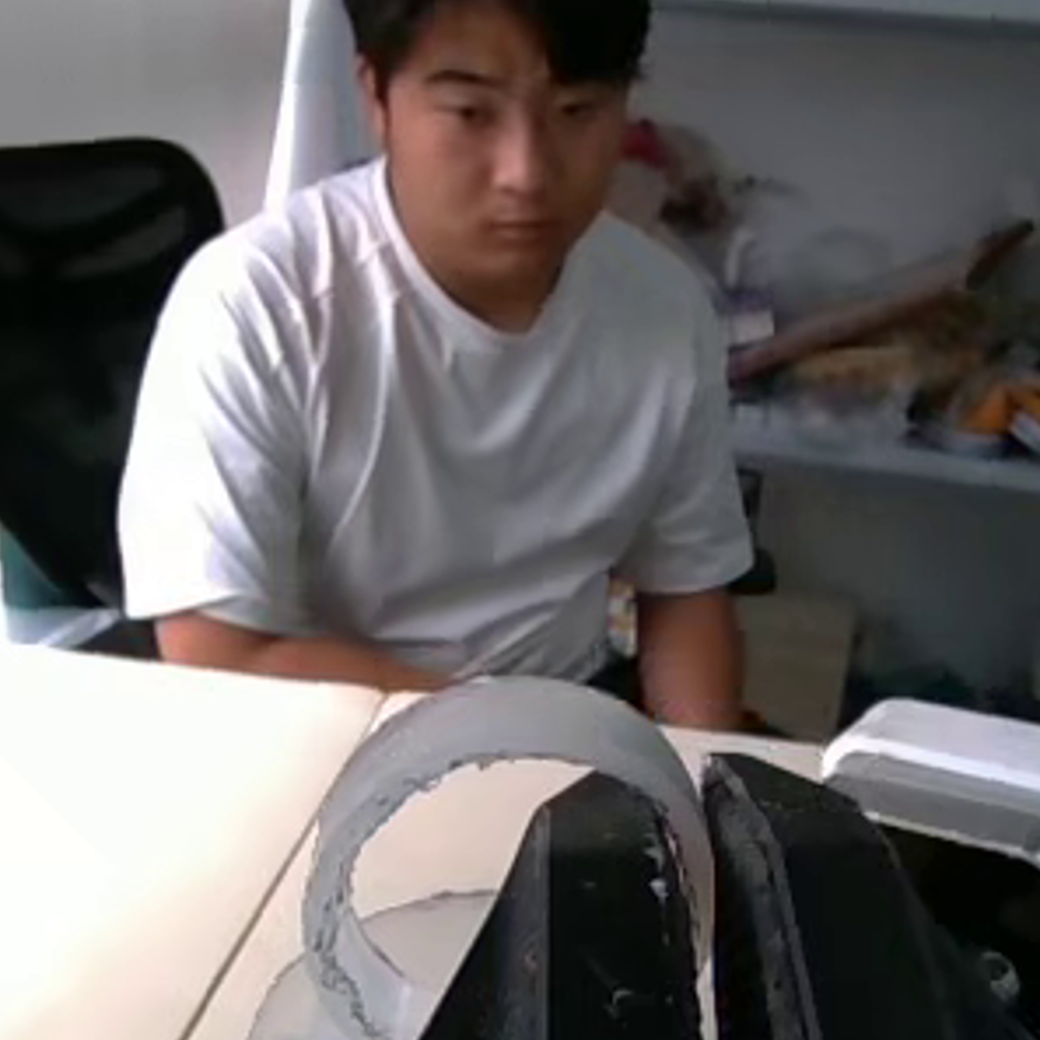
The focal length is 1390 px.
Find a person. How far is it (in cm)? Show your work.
Pixel: (456, 383)
Edge pixels: (183, 275), (707, 298)
Size in pixels = √((707 − 183)² + (298 − 275)²) = 525 px
Physical size ≈ 39.9 cm
Depth = focal length × physical size ÷ size in pixels = 1390 × 39.9 ÷ 525 = 105.6 cm
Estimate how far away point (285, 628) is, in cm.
98.2
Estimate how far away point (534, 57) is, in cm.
83.3
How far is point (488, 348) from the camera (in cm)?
97.3
